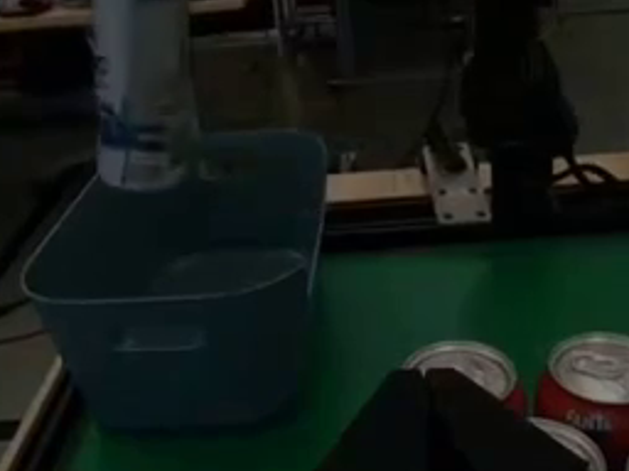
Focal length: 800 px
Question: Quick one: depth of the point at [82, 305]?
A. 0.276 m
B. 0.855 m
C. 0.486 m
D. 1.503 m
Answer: C.

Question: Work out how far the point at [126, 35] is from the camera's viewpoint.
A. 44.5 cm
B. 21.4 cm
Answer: A.

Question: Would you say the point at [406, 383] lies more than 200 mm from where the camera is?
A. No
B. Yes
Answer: A.

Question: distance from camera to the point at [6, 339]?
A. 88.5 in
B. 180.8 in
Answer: A.

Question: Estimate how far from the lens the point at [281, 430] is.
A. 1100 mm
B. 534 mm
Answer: B.

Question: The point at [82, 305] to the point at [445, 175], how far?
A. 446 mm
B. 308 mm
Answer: A.

